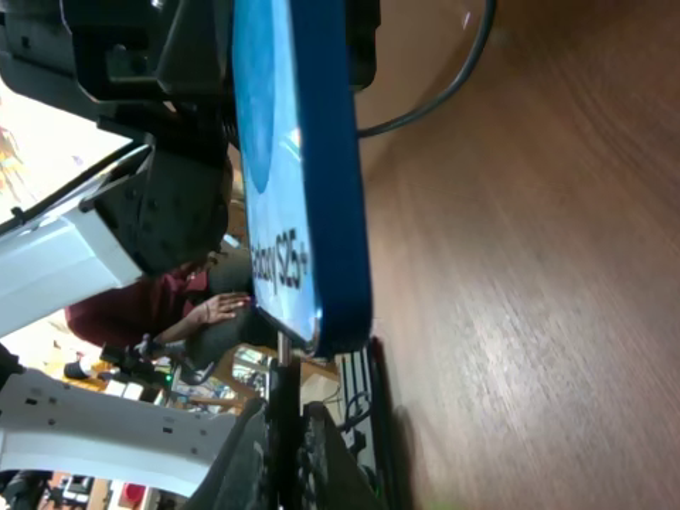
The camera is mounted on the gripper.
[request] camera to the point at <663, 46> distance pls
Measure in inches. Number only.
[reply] 15.4
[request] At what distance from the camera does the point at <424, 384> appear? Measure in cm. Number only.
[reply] 48.8
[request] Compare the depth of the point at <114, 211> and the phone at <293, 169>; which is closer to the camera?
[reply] phone at <293, 169>
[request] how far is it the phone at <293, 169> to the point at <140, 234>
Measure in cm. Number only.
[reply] 19.9
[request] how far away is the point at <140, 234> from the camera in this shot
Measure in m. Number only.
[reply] 0.234
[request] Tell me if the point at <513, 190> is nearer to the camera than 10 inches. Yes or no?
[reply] no
